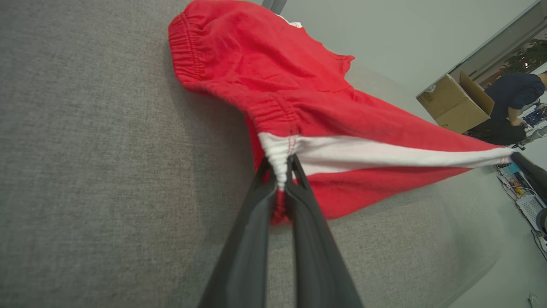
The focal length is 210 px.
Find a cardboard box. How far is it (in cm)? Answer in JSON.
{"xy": [455, 102], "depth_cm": 91.2}
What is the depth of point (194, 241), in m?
0.108
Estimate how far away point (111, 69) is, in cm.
12.9
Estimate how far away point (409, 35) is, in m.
0.768
